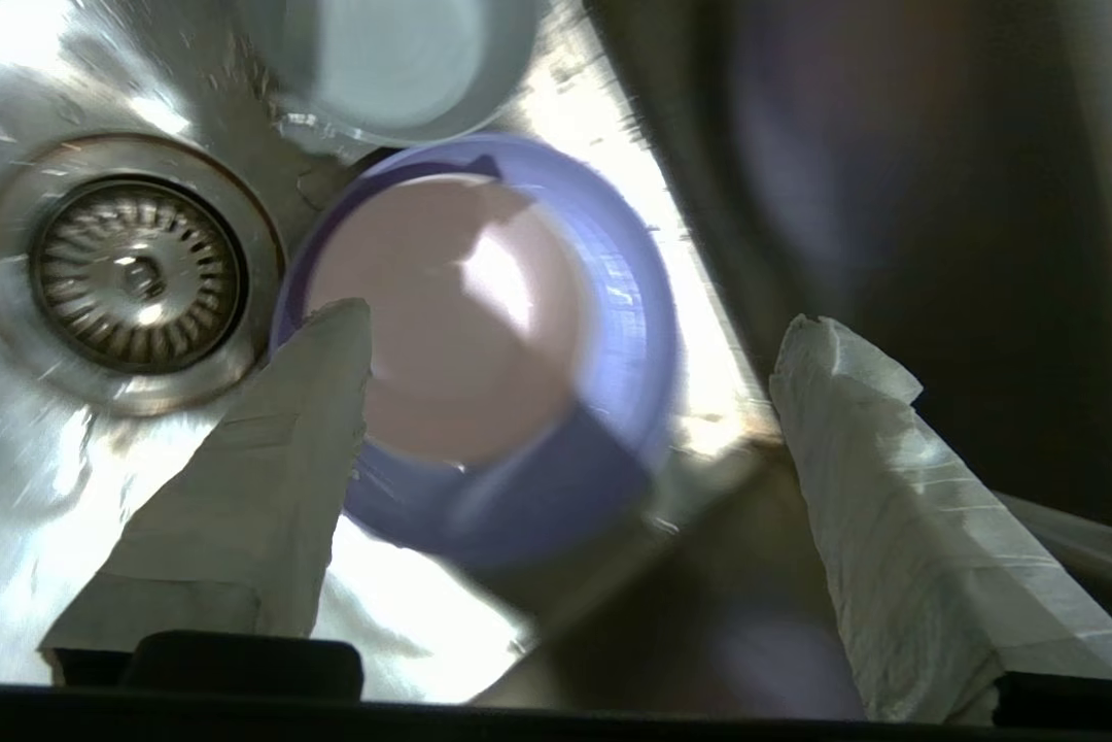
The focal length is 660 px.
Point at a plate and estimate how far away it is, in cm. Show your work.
Pixel: (617, 349)
Endpoints: (399, 546), (568, 155)
Size in the image = sqrt((568 - 399)**2 + (546 - 155)**2) = 426 px
Physical size ~ 21.0 cm
Distance from the camera = focal length * physical size / size in the image = 660 * 21.0 / 426 = 32.5 cm
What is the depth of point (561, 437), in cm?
35.9
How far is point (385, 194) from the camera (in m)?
0.31
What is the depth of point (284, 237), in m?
0.30
